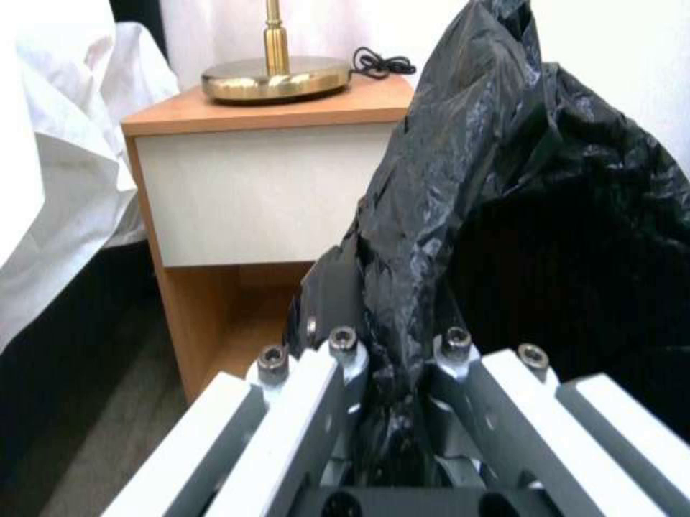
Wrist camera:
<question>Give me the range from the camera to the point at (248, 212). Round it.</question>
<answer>19 inches</answer>
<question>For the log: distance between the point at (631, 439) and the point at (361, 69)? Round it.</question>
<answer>28 inches</answer>
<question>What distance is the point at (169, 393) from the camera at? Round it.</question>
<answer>28 inches</answer>
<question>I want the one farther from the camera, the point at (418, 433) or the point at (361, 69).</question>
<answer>The point at (361, 69)</answer>
